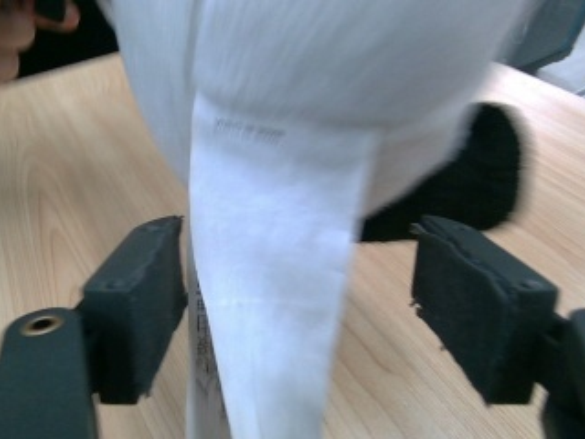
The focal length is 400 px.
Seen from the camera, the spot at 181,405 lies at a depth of 19.7 cm.
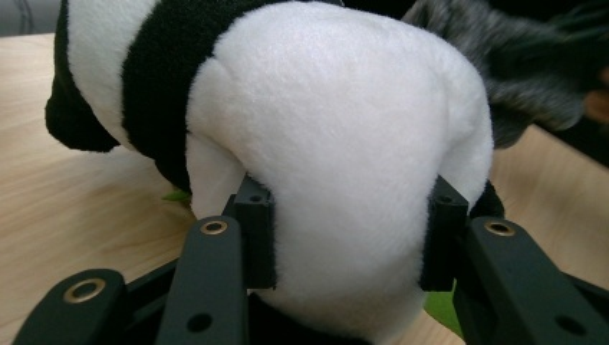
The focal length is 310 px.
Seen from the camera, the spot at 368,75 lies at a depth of 7.8 cm.
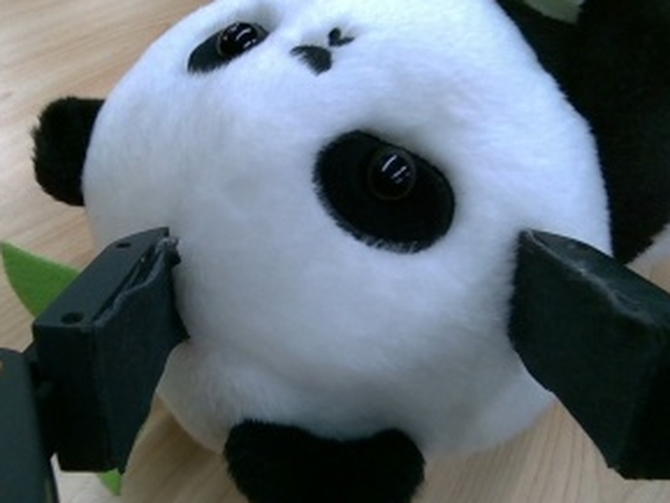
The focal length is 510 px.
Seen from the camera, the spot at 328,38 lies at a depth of 11.3 cm.
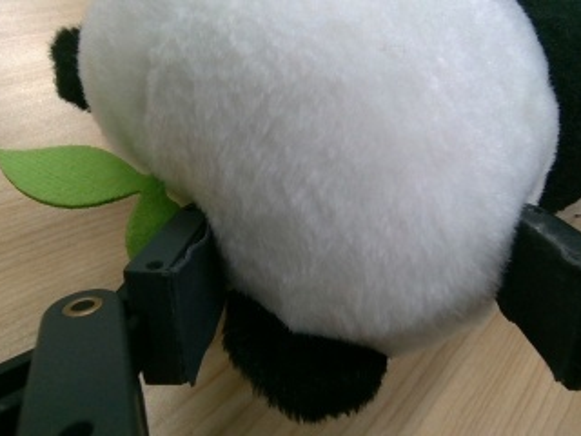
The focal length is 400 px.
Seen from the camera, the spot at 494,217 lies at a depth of 7.5 cm.
